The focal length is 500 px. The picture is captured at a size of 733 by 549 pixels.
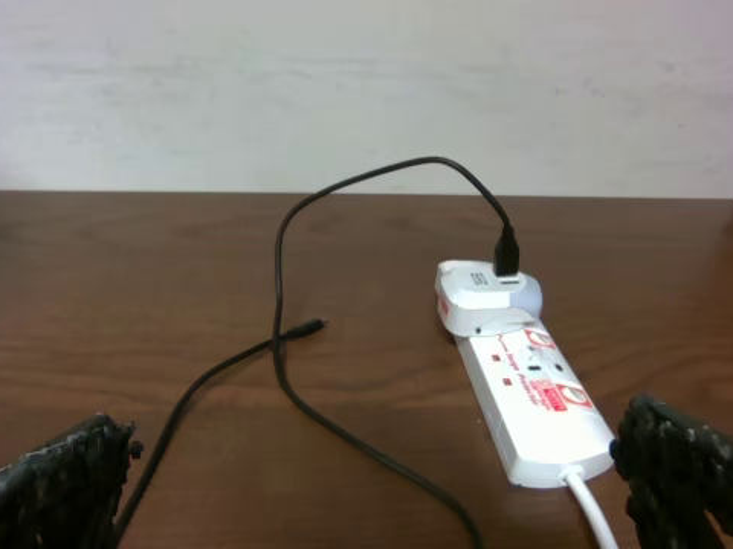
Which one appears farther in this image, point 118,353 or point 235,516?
point 118,353

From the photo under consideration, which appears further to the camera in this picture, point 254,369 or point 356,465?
point 254,369

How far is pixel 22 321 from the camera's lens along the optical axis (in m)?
0.376

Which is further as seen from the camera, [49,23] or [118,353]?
[49,23]

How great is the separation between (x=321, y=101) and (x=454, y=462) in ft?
1.350

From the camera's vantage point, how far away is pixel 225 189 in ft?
1.956

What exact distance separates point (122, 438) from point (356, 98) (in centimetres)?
51.4

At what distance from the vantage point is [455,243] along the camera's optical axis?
0.518m

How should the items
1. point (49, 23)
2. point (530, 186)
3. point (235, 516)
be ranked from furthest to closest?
point (530, 186), point (49, 23), point (235, 516)

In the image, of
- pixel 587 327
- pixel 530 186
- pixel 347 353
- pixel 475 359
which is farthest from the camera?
pixel 530 186

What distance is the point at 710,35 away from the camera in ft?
1.758

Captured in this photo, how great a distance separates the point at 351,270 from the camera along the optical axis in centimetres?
46.2

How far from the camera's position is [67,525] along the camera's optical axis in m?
0.075

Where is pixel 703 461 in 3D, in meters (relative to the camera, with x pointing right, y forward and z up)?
(0.048, 0.071, -0.027)

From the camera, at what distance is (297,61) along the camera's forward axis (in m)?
0.527

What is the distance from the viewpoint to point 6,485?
0.066 meters

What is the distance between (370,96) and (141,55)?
24.8 cm

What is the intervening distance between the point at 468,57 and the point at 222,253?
33.4 centimetres

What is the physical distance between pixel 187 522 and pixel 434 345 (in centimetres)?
20.5

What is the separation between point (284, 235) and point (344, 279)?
0.340 ft

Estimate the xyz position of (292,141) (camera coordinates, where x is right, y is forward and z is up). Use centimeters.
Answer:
(-8.6, 57.0, 15.5)

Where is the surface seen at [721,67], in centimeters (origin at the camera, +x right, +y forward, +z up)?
(39.5, 55.3, 23.0)

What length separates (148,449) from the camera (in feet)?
0.938
